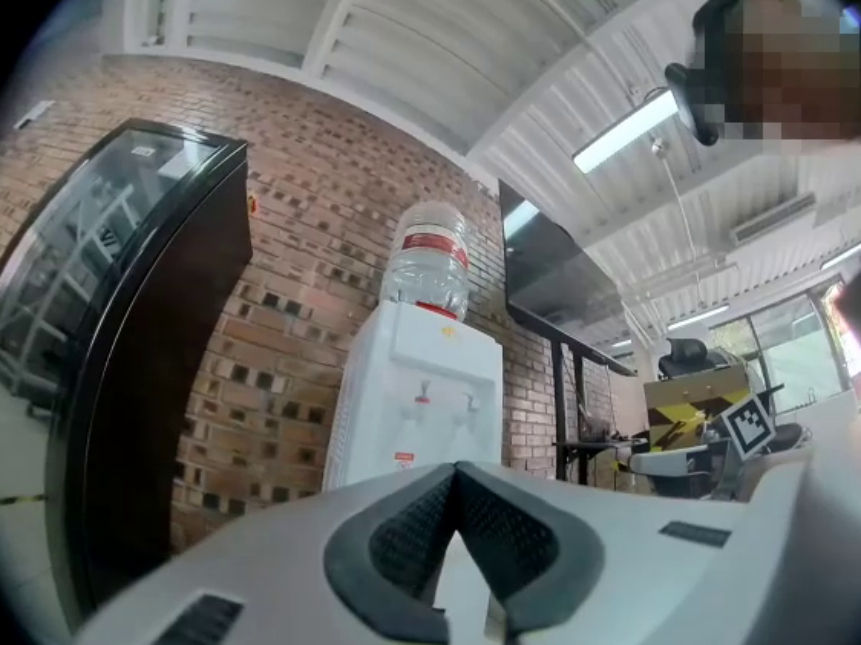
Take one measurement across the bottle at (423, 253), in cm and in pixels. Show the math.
Actual span ≈ 22.5 cm
Edges: (392, 245), (468, 265)
Apparent span = √((468 - 392)² + (265 - 245)²) = 79 px
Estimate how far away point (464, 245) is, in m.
0.695
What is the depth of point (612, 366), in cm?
120.3
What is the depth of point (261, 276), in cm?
60.7
